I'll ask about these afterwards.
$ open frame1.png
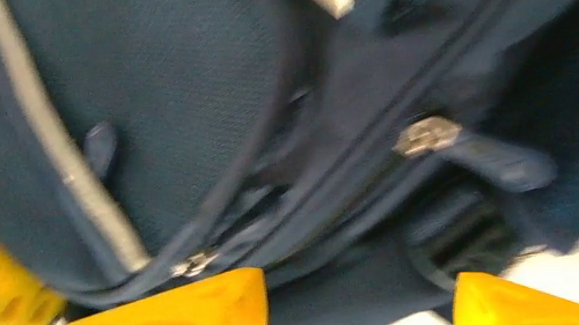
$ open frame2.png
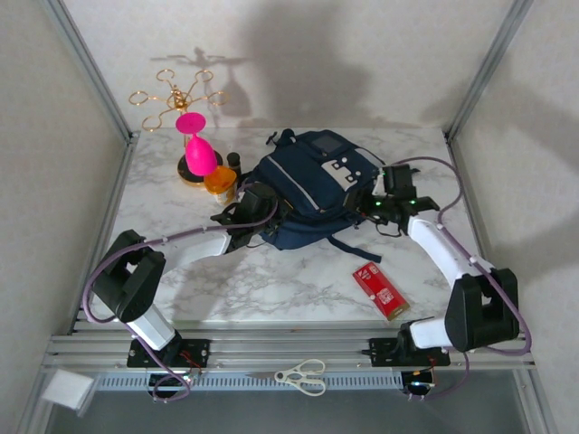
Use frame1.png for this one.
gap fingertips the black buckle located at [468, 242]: 60 millimeters
